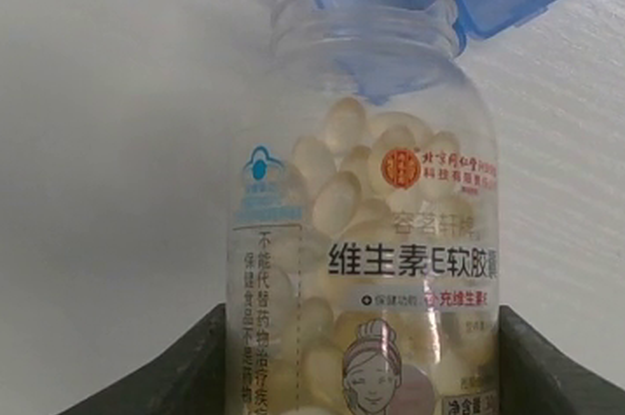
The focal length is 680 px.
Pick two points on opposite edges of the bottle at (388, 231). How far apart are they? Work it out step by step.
Physical size ≈ 4.7 cm
Edge pixels: (229, 231), (496, 231)
Apparent size = 496 − 229 = 267 px
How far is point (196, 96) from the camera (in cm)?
17.8
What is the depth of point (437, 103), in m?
0.115
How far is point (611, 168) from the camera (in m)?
0.183
